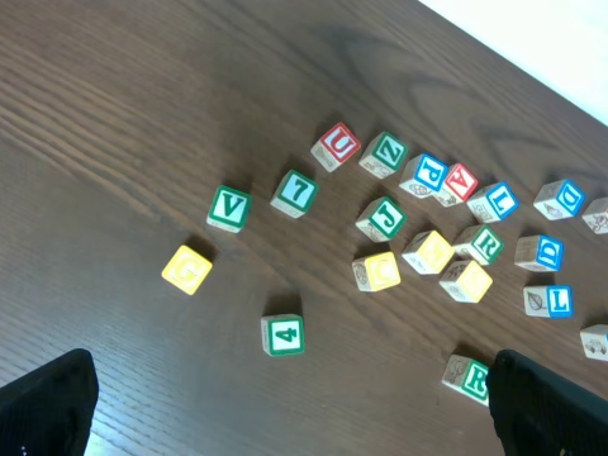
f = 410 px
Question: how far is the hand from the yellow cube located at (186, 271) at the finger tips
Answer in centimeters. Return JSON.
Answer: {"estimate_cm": 25.0}

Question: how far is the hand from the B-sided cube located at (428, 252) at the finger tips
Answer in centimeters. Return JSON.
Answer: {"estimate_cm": 31.9}

